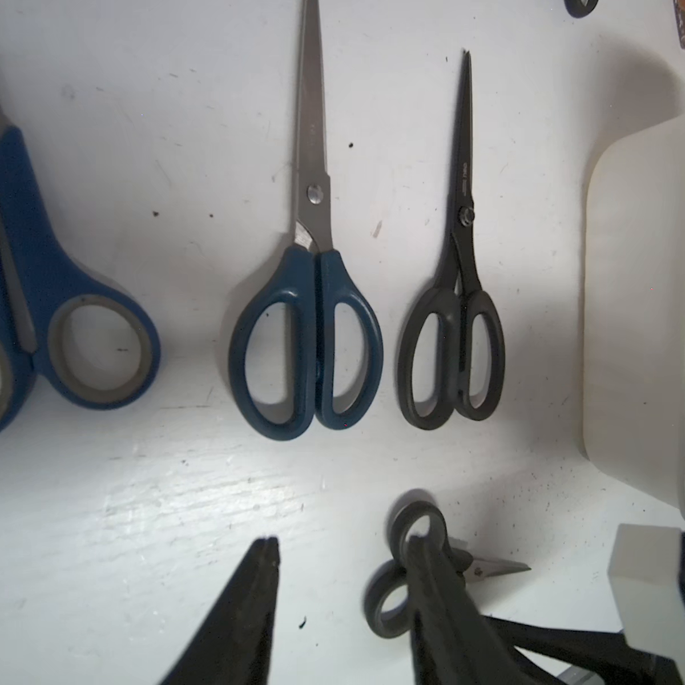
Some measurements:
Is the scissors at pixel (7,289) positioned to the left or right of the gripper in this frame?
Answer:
Going by the photo, left.
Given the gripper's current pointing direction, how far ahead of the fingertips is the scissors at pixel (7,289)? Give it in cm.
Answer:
Looks like 4.0 centimetres.
